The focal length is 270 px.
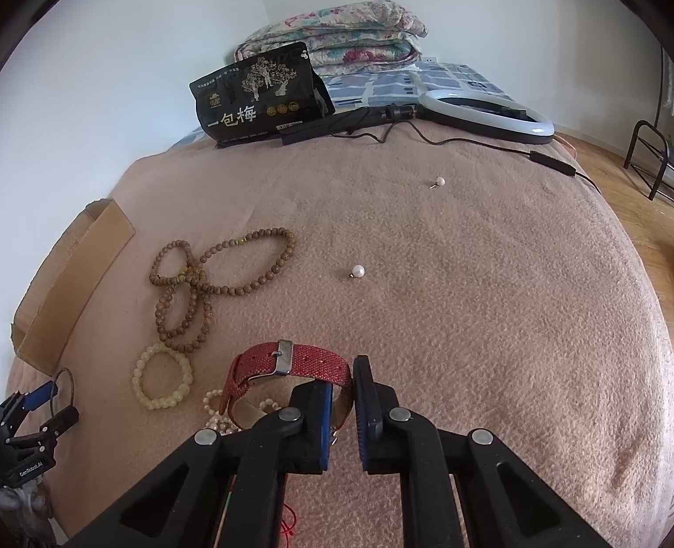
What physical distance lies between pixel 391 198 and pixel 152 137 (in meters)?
0.790

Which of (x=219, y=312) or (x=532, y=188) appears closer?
(x=219, y=312)

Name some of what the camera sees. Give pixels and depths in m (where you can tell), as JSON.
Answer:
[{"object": "black snack bag", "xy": [255, 102], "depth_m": 0.363}, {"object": "small pearl bracelet", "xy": [217, 407]}, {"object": "ring light", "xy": [486, 116]}, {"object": "metal rack", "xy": [664, 164]}, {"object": "red watch strap", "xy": [301, 364], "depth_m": 0.097}, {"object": "pale green bead bracelet", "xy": [162, 375]}]

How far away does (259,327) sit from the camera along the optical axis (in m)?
0.175

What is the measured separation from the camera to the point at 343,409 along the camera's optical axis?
10.6 cm

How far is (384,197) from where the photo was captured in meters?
0.242

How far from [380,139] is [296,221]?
189 mm

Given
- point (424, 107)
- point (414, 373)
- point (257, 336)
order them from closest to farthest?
point (414, 373)
point (257, 336)
point (424, 107)

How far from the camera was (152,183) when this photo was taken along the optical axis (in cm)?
42.7

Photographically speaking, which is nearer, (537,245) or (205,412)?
(205,412)

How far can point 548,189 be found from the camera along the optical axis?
0.221 meters

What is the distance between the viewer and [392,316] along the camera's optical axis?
163 millimetres

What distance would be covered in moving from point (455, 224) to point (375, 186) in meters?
0.092

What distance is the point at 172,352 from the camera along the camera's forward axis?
0.565ft

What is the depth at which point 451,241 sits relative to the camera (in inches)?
7.61

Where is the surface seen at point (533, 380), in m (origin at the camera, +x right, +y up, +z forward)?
(0.114, -0.060, 0.117)

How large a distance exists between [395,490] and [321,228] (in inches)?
7.78

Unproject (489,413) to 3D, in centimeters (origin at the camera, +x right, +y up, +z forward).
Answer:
(8.2, -7.4, 11.4)
